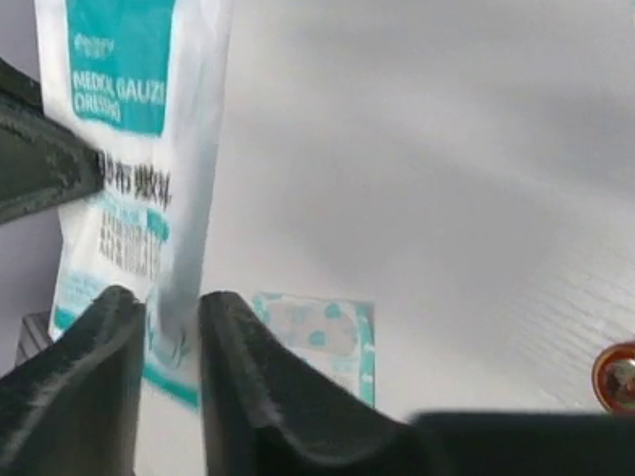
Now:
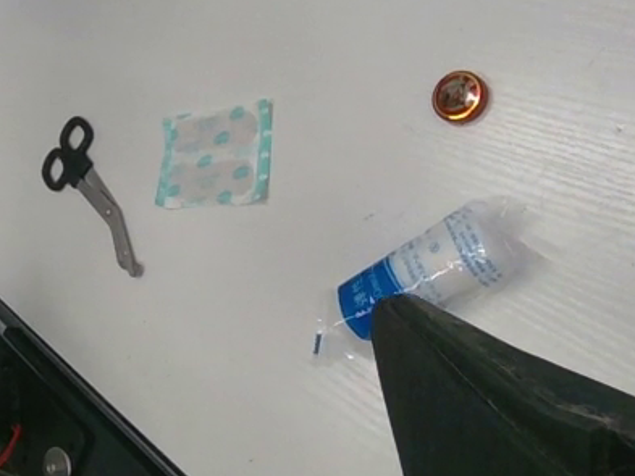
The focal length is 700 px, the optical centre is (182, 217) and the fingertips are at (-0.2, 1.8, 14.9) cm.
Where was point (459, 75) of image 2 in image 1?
[632, 352]
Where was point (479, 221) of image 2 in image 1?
out of view
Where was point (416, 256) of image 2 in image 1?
out of view
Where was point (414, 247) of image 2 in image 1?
out of view
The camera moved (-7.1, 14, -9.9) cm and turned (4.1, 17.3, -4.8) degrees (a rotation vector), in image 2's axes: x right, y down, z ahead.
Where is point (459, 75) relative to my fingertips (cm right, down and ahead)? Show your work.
Match in image 1: (632, 352)
Lens distortion: small
Without the rotation = (632, 352) rotated by (-4.1, -17.3, 4.8) degrees = (367, 409)
Shift in y = 409 - 75 = 334 px
Pixels from centre = 409 - 217 = 192 px
Depth = (focal length × move down - pixels from centre × move ahead) / shift = (700 × 14 - 192 × (-9.9)) / 334 = (9800 - (-1900.8)) / 334 = 11700.8 / 334 = 35.0 cm
Right of the camera ≈ 14.0 cm
Down from the camera ≈ -7.2 cm
From the fingertips = (right, down, depth) - fingertips = (14.0, -7.2, 35.0) - (-0.2, 1.8, 14.9) = (14.2, -9.0, 20.1) cm
Between the fingers? no
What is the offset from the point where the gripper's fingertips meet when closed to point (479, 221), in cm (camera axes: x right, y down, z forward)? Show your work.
Match in image 1: out of view, so can't triangulate
Depth by eye ≈ 31.7 cm
Right of the camera = (x - centre x) × depth / focal length = (479 - 182) × 31.7 / 700 = 13.4 cm
Down from the camera = (y - centre y) × depth / focal length = (221 - 217) × 31.7 / 700 = 0.2 cm
From the fingertips = (right, down, depth) - fingertips = (13.4, 0.2, 31.7) - (-0.2, 1.8, 14.9) = (13.6, -1.6, 16.8) cm
Between the fingers? no
